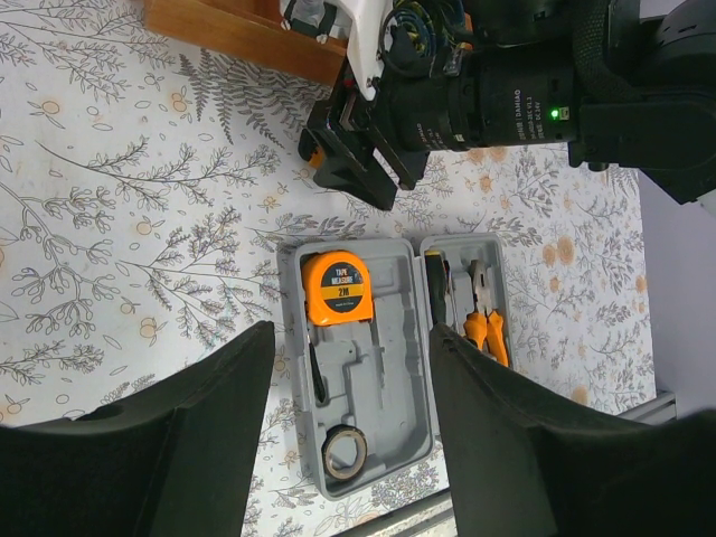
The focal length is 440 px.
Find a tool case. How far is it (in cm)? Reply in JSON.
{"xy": [374, 364], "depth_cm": 37.4}
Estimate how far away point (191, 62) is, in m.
0.318
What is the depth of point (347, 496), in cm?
34.0
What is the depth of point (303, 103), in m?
0.369
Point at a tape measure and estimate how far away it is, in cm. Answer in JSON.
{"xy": [337, 279], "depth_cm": 34.5}
